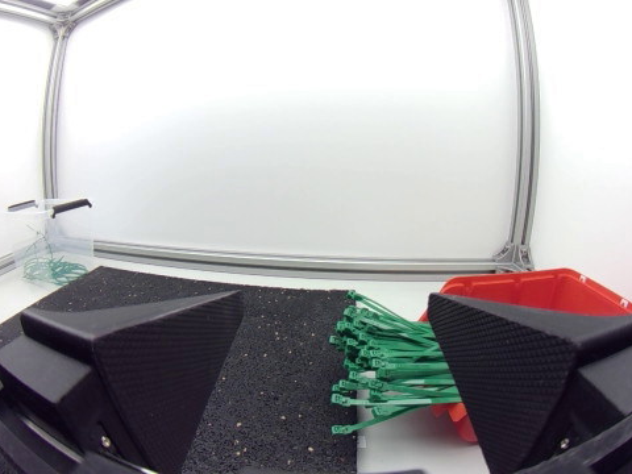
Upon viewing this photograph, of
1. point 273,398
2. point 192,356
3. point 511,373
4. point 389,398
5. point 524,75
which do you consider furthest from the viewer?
point 524,75

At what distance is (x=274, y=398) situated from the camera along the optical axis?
0.911ft

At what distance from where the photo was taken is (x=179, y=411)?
6.3 cm

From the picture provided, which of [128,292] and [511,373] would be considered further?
[128,292]

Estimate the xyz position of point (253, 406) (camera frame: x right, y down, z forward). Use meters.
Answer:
(-0.066, 0.171, 0.264)

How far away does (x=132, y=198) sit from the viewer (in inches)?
26.86

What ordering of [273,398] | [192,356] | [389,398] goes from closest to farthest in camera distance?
[192,356] → [389,398] → [273,398]

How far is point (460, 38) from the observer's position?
488 millimetres

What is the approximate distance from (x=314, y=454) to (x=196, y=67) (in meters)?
0.74

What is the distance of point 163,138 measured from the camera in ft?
2.07

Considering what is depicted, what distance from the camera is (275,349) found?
0.36m

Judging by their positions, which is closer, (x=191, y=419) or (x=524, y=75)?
(x=191, y=419)

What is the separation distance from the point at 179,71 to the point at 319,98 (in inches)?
13.90

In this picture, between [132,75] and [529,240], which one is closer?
[529,240]

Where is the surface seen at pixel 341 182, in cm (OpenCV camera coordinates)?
(5.2, -11.2, 60.8)

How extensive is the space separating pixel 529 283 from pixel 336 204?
16.29 inches

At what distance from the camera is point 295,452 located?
0.688 feet

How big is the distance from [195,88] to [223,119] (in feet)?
0.36

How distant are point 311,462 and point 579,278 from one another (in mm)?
373

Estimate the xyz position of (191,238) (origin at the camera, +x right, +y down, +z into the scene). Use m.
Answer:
(-0.303, 0.007, 0.686)

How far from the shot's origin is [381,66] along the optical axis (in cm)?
53.3

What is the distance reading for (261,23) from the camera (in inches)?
21.00

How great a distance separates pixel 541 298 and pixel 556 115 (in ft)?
1.24
